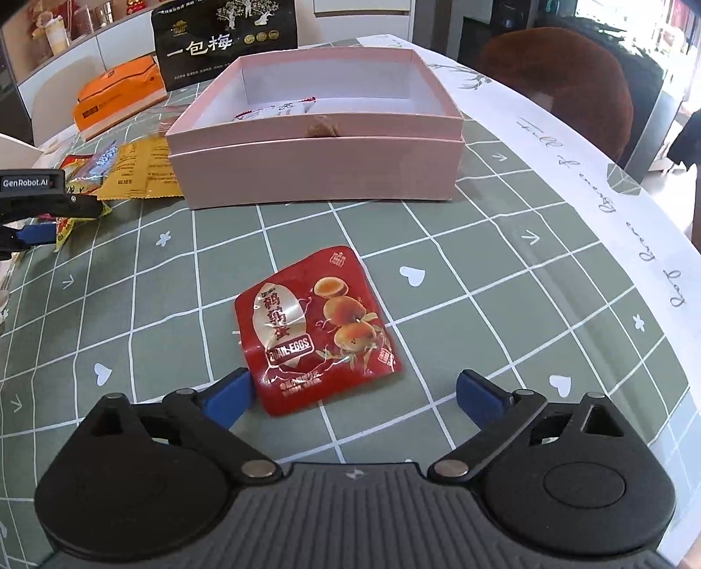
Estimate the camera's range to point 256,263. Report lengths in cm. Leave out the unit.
19.6
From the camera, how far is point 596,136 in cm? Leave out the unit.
58.9
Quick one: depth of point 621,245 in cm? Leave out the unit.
21.1
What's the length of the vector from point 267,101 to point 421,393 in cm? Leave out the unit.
34.7
